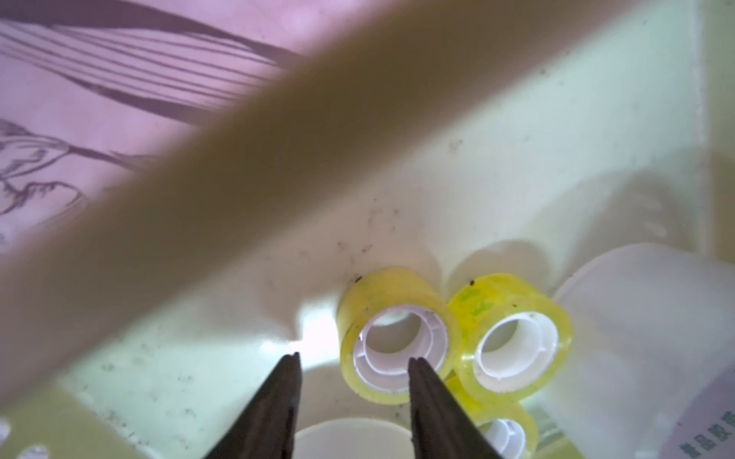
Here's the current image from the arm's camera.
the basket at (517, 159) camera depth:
9.5 centimeters
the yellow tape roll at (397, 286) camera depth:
9.2 centimeters
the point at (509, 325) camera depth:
11.5 centimeters
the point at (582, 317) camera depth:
10.3 centimeters
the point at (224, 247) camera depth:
9.0 centimeters
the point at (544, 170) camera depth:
9.7 centimeters
